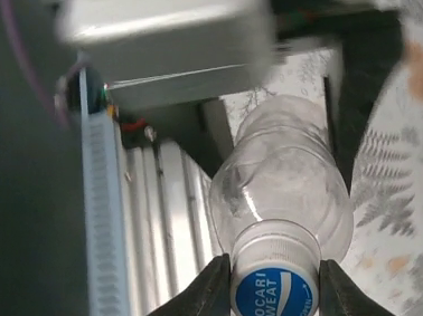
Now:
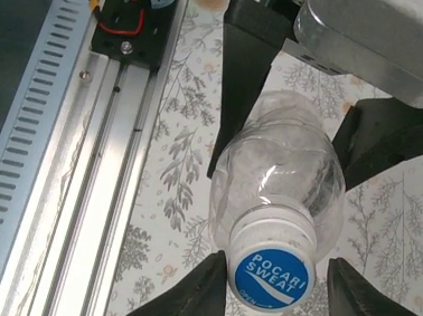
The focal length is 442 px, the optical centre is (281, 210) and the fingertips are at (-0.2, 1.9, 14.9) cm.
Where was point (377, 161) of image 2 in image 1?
[354, 120]
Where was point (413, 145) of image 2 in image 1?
[366, 89]
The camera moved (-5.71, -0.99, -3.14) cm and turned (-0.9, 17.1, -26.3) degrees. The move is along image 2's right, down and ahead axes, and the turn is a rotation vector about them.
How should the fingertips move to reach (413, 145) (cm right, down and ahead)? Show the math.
Same point in image 1: (366, 89)
Lens distortion: small
With the camera's turn undone = (366, 89) rotated by (0.9, -17.1, 26.3) degrees = (283, 105)
Parallax in x = 283 - 413 = -130 px
Pixels from centre = 283 - 281 = 2 px
Depth = (focal length * move right - pixels from centre * move ahead) / parallax = (442 * (-5.71) - 2 * (-3.14)) / (-130) = (-2523.82 - (-6.28)) / (-130) = -2517.54 / (-130) = 19.4 cm
Right of the camera = (x - centre x) * depth / focal length = (413 - 281) * 19.4 / 442 = 5.8 cm
Down from the camera = (y - centre y) * depth / focal length = (145 - 210) * 19.4 / 442 = -2.9 cm
From the fingertips = (right, down, depth) - fingertips = (5.8, -2.9, 19.4) - (-0.2, 1.9, 14.9) = (6.0, -4.8, 4.5) cm
Between the fingers? no
